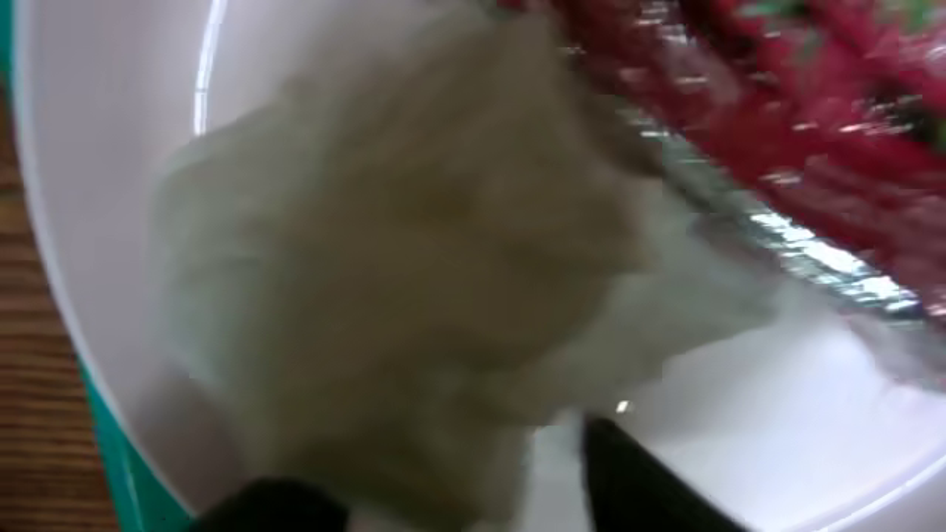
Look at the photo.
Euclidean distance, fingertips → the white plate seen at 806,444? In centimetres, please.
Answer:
I'd put it at 6.8 cm.
